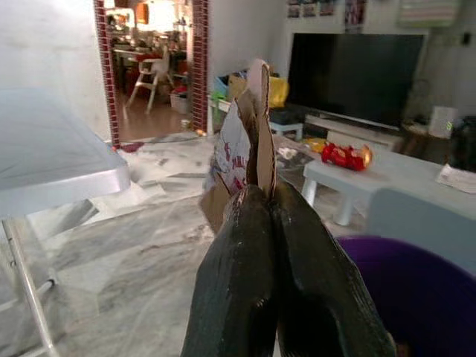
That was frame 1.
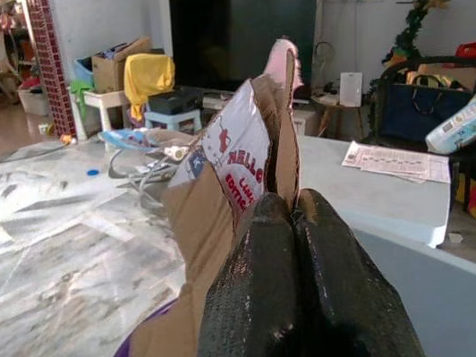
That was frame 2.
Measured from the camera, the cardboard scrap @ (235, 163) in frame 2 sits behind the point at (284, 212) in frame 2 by 6.9 centimetres.
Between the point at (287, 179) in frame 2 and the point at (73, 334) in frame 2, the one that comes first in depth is the point at (287, 179) in frame 2.
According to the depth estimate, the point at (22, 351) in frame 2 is 107.1 centimetres from the camera.
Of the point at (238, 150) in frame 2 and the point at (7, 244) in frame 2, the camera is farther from the point at (7, 244) in frame 2.
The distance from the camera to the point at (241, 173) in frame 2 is 14.8 centimetres.
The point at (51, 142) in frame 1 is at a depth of 56.8 centimetres.
